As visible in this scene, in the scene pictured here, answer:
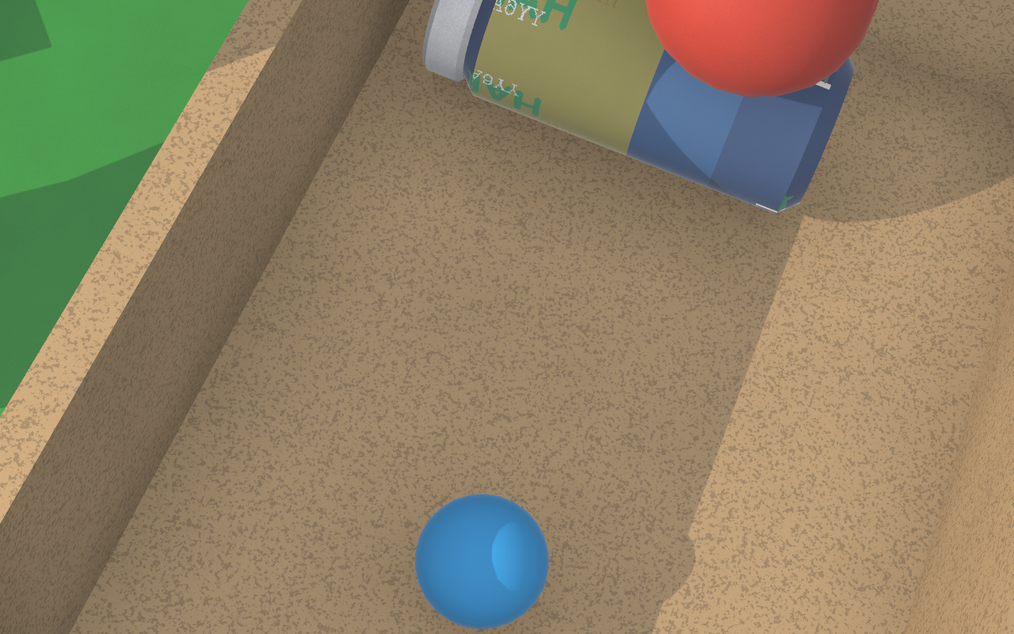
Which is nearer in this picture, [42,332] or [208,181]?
[208,181]

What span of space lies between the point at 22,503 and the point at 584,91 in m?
0.247

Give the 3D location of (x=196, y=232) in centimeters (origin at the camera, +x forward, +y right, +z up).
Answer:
(51.2, -8.5, 2.3)

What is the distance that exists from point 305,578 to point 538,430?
90mm

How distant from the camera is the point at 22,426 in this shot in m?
0.453

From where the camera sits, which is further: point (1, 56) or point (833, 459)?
point (1, 56)

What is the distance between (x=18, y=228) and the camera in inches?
24.24

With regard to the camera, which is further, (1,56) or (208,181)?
(1,56)

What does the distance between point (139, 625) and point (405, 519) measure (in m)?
0.087

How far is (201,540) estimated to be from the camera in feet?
1.865

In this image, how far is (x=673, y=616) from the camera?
1.888 feet

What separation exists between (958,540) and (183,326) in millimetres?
237

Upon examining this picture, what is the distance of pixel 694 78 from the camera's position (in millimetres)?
606

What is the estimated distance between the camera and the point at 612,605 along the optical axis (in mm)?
575

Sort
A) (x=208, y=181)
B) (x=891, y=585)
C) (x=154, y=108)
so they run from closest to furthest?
(x=208, y=181) → (x=891, y=585) → (x=154, y=108)

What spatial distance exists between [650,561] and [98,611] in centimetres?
16.9

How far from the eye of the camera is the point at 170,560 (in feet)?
1.851

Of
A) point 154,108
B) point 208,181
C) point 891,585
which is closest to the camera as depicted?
point 208,181

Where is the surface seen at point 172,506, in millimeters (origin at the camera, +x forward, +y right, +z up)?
(573, -103, -58)

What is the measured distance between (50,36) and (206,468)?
0.176 m

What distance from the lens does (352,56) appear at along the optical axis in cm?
62.0

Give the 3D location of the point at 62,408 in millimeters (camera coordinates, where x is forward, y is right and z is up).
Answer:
(457, -109, -22)

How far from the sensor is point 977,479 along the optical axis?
56.2 cm
